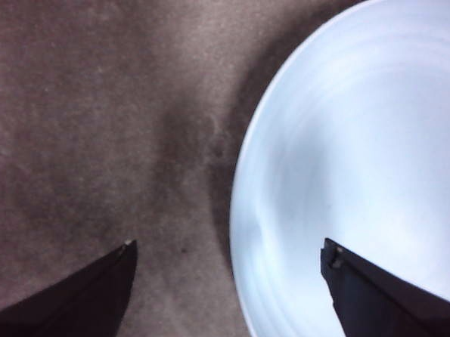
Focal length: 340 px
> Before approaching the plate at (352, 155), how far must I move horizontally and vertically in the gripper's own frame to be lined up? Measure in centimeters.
Right by 5.8cm, then up by 2.6cm
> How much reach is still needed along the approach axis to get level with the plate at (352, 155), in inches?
1.7in
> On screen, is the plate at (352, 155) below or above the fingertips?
Above
